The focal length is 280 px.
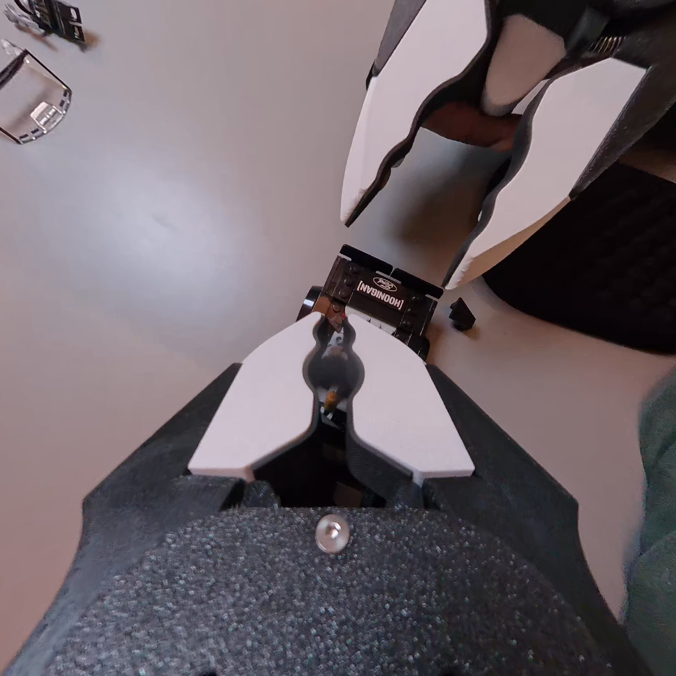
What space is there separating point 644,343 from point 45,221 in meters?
0.402

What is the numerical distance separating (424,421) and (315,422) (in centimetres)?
2.8

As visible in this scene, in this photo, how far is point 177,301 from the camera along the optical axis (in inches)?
6.91

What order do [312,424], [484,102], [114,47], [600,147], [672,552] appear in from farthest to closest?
[114,47] → [672,552] → [484,102] → [600,147] → [312,424]

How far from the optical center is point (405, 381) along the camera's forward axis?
0.290 feet

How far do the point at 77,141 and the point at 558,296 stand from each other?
1.074 ft

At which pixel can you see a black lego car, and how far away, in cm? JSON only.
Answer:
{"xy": [420, 311], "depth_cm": 16.5}

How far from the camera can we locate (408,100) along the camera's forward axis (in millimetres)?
113

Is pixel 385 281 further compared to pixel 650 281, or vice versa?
pixel 650 281

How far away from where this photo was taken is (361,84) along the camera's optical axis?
211 mm

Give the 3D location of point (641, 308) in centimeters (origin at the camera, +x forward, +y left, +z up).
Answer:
(19.1, -20.4, 2.0)

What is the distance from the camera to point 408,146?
0.123 m

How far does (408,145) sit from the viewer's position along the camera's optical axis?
122mm

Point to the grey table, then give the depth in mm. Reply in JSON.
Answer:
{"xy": [164, 256], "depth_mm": 178}

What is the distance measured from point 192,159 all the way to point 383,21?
186 millimetres

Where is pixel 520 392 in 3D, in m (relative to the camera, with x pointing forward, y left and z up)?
(0.195, -0.125, -0.038)

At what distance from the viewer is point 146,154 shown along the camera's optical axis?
185 mm

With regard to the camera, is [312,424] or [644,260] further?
[644,260]

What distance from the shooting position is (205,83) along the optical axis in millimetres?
196
